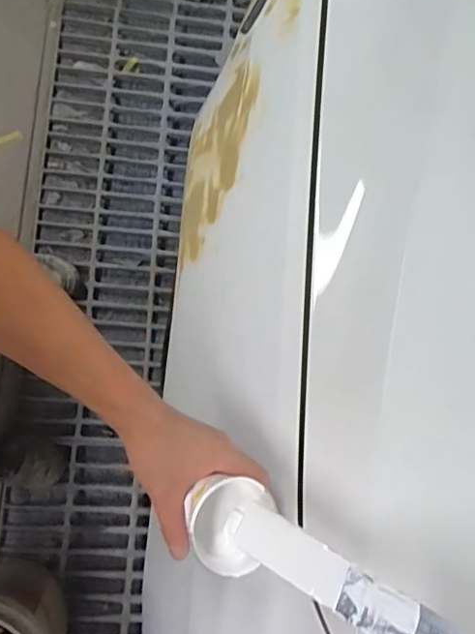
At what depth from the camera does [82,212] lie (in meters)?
1.348

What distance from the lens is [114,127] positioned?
4.536 feet

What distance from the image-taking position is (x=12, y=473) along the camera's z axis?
3.837 feet

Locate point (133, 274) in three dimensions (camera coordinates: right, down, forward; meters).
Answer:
(-0.264, -0.109, 1.358)

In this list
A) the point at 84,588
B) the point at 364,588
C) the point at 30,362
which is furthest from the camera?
the point at 84,588

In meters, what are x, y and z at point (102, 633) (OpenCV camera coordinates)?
(-0.309, 0.715, 1.239)

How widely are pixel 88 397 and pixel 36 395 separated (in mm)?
919

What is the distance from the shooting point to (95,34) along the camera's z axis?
1.391 m

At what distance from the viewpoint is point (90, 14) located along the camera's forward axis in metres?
1.403

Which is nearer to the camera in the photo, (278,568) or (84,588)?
(278,568)

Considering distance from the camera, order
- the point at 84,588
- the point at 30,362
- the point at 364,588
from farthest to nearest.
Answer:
the point at 84,588 > the point at 30,362 > the point at 364,588

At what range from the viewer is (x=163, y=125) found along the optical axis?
141.1 centimetres

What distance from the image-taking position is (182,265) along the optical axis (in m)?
0.640

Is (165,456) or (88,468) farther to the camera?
(88,468)

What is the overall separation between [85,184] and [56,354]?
105.6cm

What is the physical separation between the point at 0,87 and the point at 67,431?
868 mm

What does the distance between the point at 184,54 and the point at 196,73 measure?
6.1 centimetres

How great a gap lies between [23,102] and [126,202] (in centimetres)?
35.6

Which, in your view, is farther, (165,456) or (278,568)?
(165,456)

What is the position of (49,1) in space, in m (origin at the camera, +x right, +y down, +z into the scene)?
(-0.488, -0.817, 1.358)

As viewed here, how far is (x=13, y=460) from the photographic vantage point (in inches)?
46.61

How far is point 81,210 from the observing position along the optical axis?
134.8 centimetres

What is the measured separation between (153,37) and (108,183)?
1.380 feet
